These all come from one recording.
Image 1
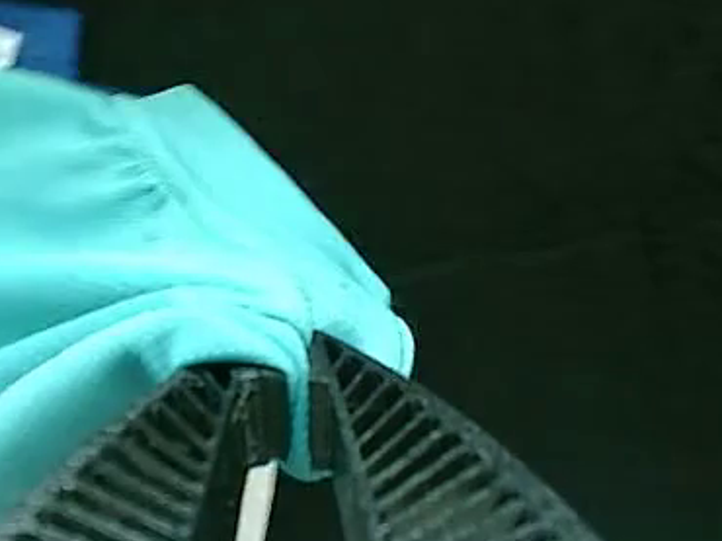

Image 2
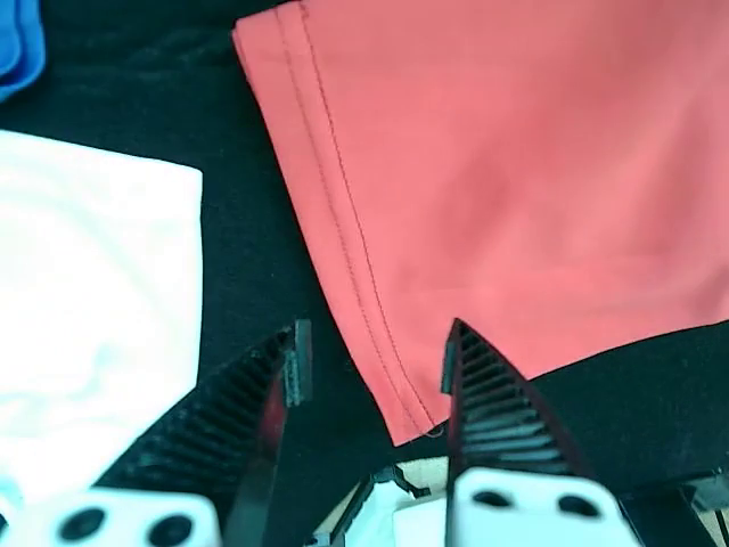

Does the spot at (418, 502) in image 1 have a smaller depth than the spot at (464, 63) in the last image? yes
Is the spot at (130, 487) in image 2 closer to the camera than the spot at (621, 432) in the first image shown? yes
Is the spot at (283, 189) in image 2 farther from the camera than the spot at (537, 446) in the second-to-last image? no
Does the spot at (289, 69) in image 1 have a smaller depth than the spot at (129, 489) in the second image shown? no
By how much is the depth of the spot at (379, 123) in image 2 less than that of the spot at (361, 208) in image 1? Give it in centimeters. 11.1 centimeters
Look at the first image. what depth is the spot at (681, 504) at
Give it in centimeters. 28.3 centimeters
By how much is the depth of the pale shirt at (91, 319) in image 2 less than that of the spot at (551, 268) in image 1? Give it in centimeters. 9.4 centimeters
